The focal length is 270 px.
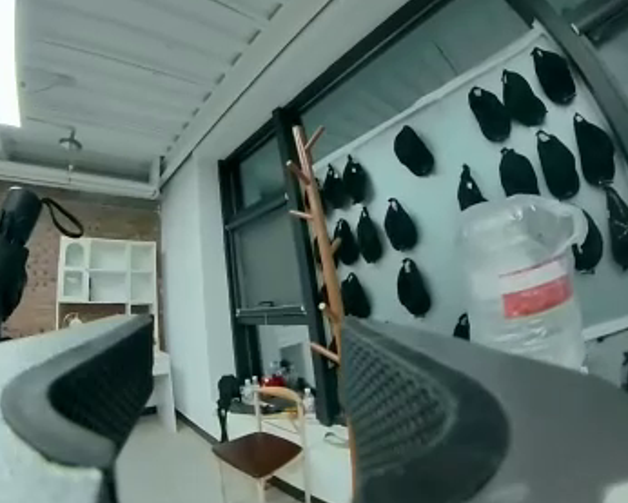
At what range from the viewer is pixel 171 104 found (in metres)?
1.92

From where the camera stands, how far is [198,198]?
233.0 centimetres

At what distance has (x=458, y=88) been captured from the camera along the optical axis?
1.18 m

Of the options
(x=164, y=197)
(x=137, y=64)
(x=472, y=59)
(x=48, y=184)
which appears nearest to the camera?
(x=472, y=59)

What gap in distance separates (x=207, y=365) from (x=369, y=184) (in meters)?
1.86

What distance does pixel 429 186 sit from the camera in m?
1.35

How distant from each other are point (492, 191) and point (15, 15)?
239.6 centimetres

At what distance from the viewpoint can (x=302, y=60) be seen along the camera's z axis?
1.52 m

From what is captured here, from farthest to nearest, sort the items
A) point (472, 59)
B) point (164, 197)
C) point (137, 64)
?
point (164, 197) > point (137, 64) > point (472, 59)

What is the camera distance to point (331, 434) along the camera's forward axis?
59.14 inches

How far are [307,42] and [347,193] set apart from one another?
95.6cm

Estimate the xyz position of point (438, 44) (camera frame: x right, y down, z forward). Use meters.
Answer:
(0.765, -1.080, 1.256)

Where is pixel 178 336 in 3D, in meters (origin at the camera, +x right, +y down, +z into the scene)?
(-1.284, 0.901, 2.524)

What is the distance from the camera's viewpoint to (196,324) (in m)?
2.27

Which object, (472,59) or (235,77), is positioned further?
(235,77)

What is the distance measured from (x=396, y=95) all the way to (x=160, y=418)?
3.54 m

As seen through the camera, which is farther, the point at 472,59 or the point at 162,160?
the point at 162,160

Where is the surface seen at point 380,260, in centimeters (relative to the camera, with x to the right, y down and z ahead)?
(36.1, 5.4, 155.8)

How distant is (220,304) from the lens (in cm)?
231.3

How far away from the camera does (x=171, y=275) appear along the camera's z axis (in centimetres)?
269.9

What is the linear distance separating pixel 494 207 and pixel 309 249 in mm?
1242

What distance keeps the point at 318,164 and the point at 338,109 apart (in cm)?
41.4

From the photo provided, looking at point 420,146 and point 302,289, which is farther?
point 302,289
